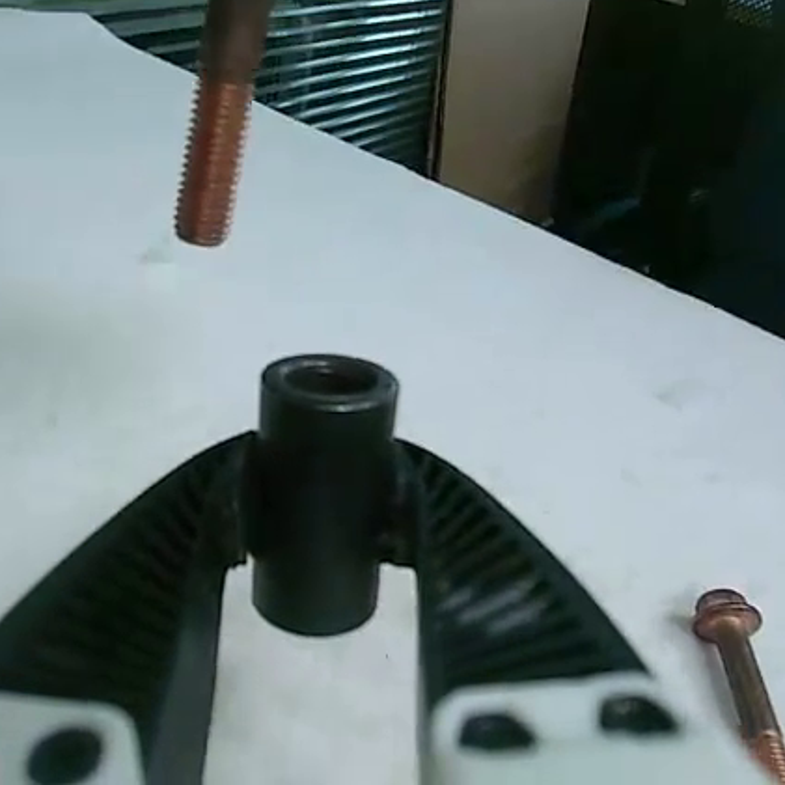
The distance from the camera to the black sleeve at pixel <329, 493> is 5 in.
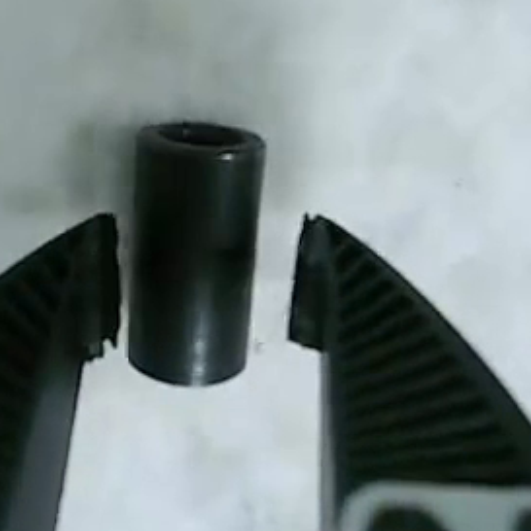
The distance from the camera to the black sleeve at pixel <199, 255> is 5 in.
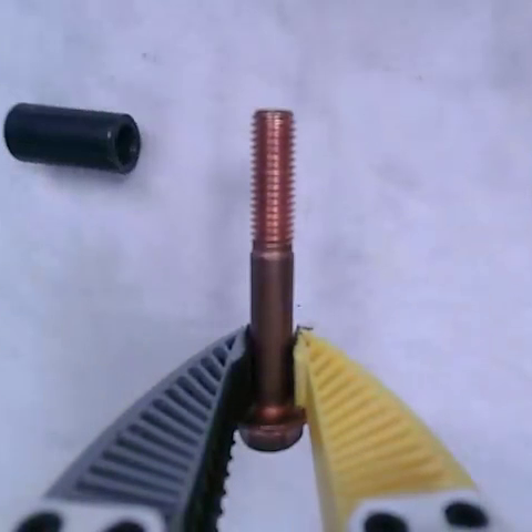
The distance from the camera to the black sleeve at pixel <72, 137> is 6 in.
